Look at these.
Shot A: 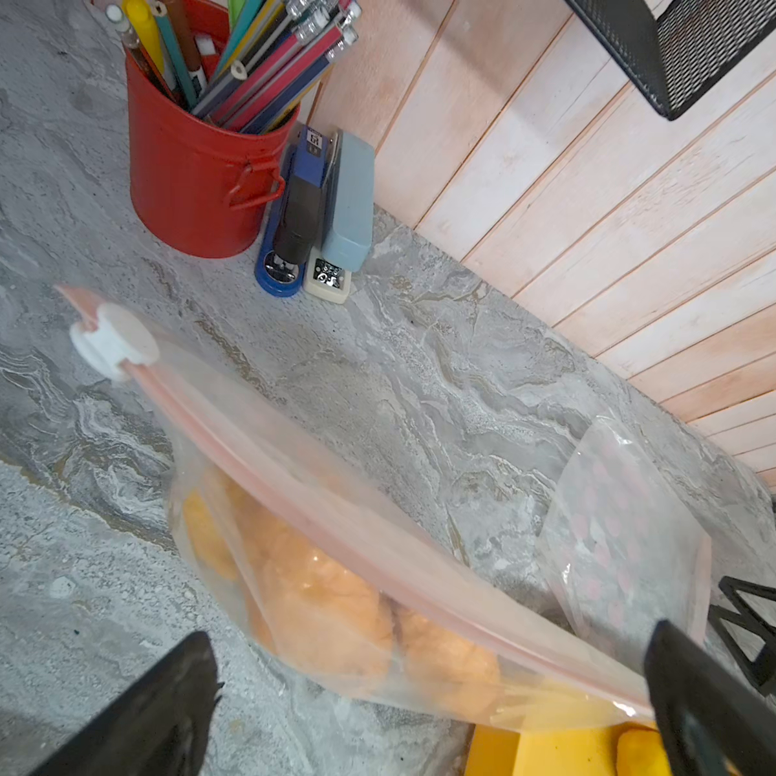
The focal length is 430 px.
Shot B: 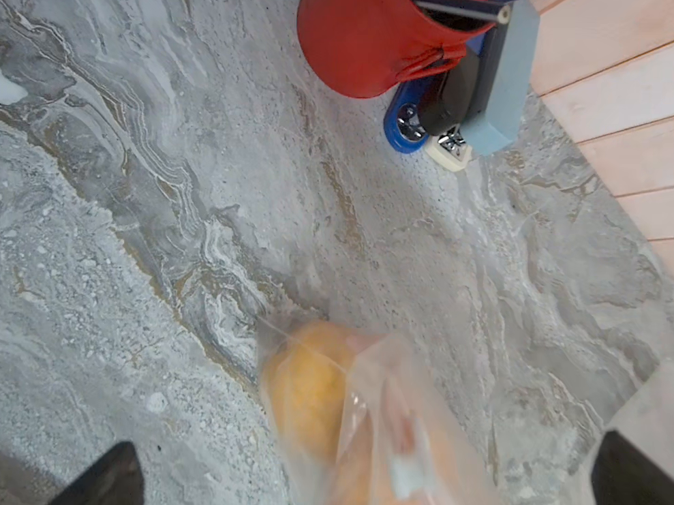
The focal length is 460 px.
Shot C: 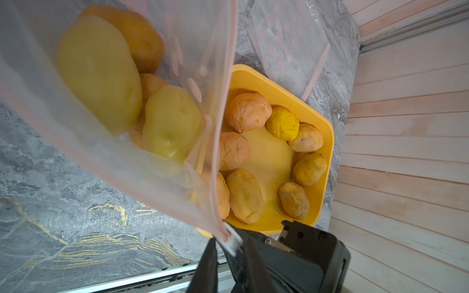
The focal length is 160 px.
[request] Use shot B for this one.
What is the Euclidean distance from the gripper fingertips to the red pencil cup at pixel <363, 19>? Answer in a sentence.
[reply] Distance from the claw tips to the red pencil cup at pixel <363, 19> is estimated at 21.6 centimetres.
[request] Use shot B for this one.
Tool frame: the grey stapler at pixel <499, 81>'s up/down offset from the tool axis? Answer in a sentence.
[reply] The up/down offset of the grey stapler at pixel <499, 81> from the tool axis, in the tool frame, is 0.8 centimetres up.
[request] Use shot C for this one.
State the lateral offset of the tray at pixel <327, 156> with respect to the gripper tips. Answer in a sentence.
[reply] The left/right displacement of the tray at pixel <327, 156> relative to the tool tip is 24.2 centimetres right.
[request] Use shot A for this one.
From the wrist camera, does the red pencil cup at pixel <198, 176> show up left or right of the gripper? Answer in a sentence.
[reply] Horizontally, the red pencil cup at pixel <198, 176> is offset from the gripper to the left.
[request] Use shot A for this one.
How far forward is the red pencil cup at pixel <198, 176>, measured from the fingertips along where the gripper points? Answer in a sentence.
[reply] Depth-wise, along the approach, the red pencil cup at pixel <198, 176> lies in front of the fingers by 22.9 centimetres.
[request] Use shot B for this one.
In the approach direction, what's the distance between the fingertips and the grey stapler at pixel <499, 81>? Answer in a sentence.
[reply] Along the tool axis, the grey stapler at pixel <499, 81> sits beyond the tool tip by 26.3 centimetres.
